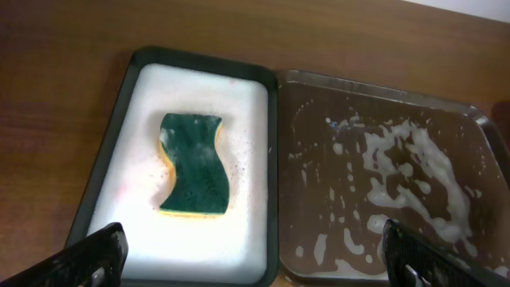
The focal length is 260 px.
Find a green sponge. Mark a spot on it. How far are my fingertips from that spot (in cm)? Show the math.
Where the fingertips would meet: pixel (253, 235), depth ≈ 9.5 cm
Green sponge: pixel (201, 192), depth ≈ 26.5 cm
Forward = object depth - fingertip depth = 26.5 - 9.5 = 17.0 cm
Right of the fingertips ≈ -5.5 cm
Down from the fingertips ≈ 1.6 cm
Straight-line distance = √(forward² + right² + down²) = √(17.0² + (-5.5)² + 1.6²) = 17.9 cm
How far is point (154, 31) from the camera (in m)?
0.394
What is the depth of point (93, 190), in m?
0.256
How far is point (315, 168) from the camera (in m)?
0.345
